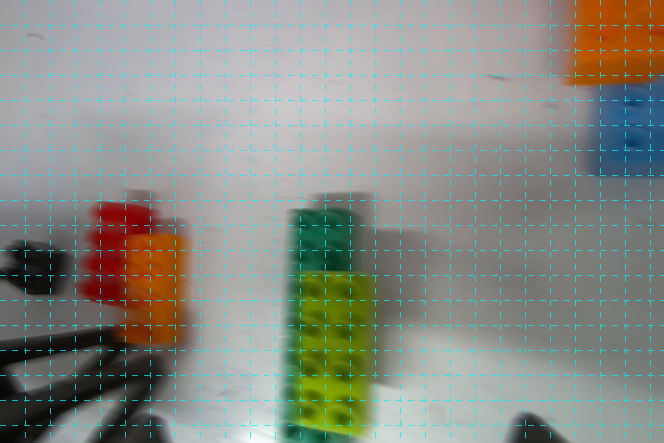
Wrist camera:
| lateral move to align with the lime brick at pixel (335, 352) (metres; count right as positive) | -0.002 |
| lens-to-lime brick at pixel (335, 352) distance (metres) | 0.154 |
